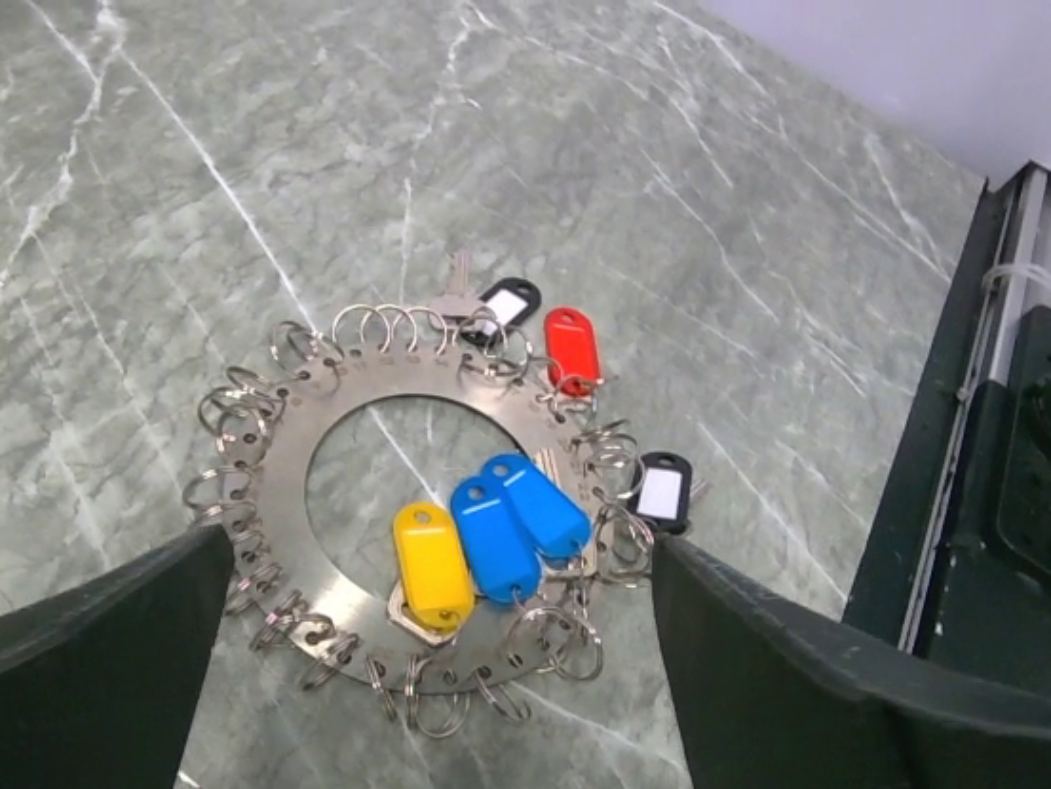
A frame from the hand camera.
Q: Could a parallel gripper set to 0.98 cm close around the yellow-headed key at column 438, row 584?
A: No
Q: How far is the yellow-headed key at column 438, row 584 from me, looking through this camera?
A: Close to 24.3 cm.
